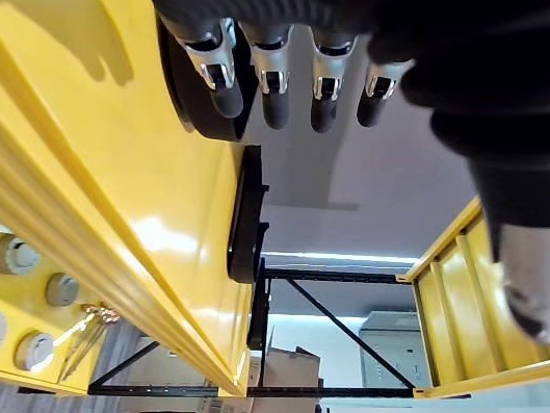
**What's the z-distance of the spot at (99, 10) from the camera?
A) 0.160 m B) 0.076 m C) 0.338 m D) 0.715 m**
A)

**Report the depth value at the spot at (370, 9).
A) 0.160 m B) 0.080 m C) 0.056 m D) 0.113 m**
C)

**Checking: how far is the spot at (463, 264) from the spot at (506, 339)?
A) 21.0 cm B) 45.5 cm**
A)

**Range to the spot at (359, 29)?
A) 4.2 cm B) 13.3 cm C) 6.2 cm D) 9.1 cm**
C)

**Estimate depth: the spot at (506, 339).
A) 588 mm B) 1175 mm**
A)

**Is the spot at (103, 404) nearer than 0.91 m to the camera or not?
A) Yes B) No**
B)

